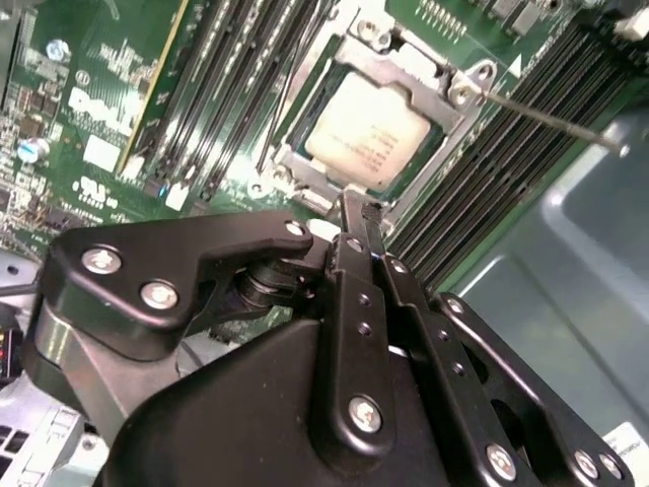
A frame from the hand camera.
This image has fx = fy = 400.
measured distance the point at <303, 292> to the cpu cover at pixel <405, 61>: 0.101 metres
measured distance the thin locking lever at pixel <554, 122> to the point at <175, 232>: 0.167 metres
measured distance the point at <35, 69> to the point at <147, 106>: 0.062 metres
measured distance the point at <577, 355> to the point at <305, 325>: 0.116 metres
